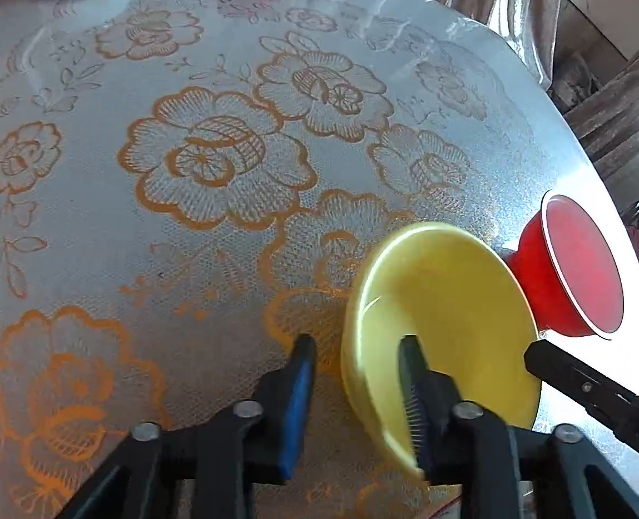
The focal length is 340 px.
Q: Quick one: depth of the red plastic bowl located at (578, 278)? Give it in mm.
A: 209 millimeters
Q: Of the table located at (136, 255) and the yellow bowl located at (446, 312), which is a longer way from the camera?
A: the yellow bowl
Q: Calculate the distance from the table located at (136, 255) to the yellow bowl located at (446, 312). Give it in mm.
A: 155 millimeters
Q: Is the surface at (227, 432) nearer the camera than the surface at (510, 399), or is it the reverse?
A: the surface at (227, 432)
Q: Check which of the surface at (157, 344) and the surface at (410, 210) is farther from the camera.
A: the surface at (410, 210)
